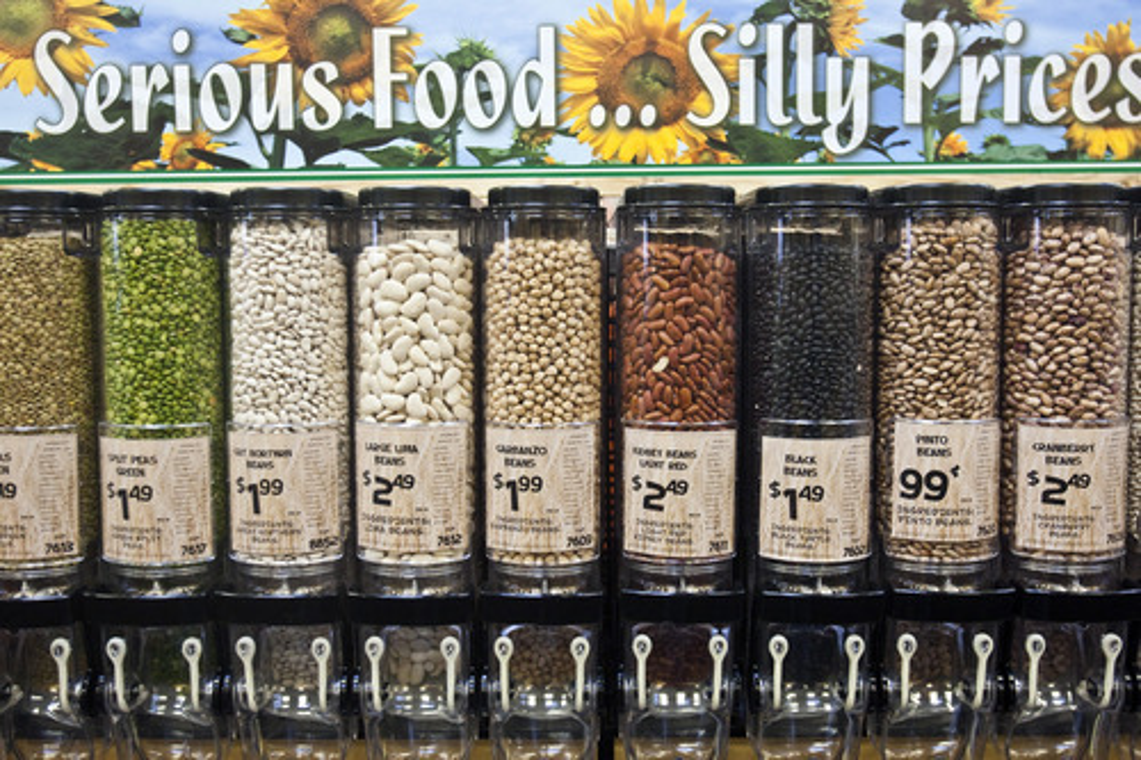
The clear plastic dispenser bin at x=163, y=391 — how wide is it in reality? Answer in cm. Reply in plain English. It measures about 12 centimeters.
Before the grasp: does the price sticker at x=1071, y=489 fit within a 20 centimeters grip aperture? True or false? True.
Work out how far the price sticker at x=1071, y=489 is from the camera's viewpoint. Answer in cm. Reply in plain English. Approximately 152 centimeters.
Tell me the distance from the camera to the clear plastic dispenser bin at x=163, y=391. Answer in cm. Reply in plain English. Roughly 154 centimeters.
